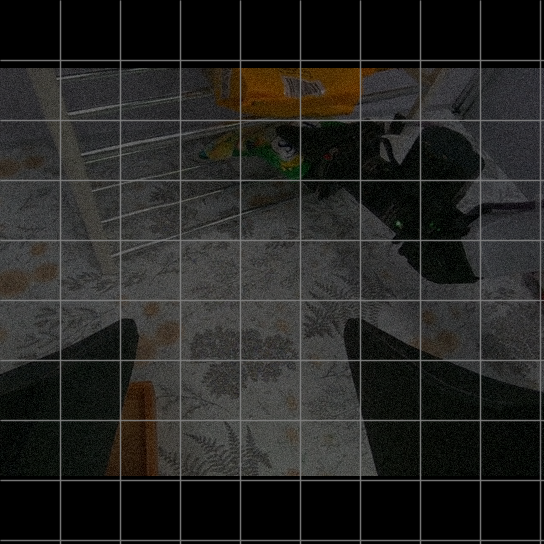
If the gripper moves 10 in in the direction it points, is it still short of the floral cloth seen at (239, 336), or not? no
